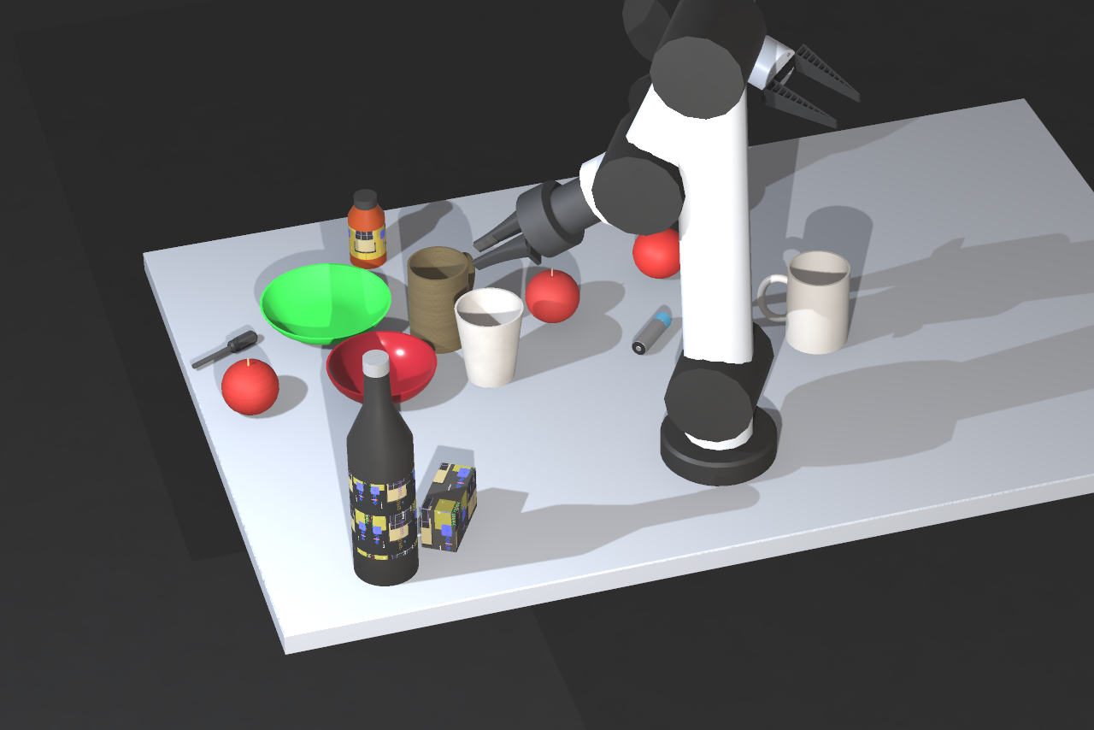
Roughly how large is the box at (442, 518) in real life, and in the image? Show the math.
True size: about 10.8 cm
Edges: (430, 548), (466, 466)
Size in pixels = sqrt((466 - 430)^2 + (548 - 466)^2) = 90 px
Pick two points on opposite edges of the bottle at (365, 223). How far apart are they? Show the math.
True size: about 10.7 cm
Edges: (364, 189), (368, 268)
Size in pixels = sqrt((368 - 364)^2 + (268 - 189)^2) = 79 px
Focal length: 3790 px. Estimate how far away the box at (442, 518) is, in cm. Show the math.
Depth = focal length * true size / size in pixels = 3790 * 10.8 / 90 = 454.8 cm
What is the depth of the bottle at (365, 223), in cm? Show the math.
Depth = focal length * true size / size in pixels = 3790 * 10.7 / 79 = 513.3 cm
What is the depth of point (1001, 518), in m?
5.76
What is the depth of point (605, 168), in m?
4.33
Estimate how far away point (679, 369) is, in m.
4.48
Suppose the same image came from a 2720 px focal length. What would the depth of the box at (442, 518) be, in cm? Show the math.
Depth = focal length * true size / size in pixels = 2720 * 10.8 / 90 = 326.4 cm
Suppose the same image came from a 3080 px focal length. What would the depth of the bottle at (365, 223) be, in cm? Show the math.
Depth = focal length * true size / size in pixels = 3080 * 10.7 / 79 = 417.2 cm
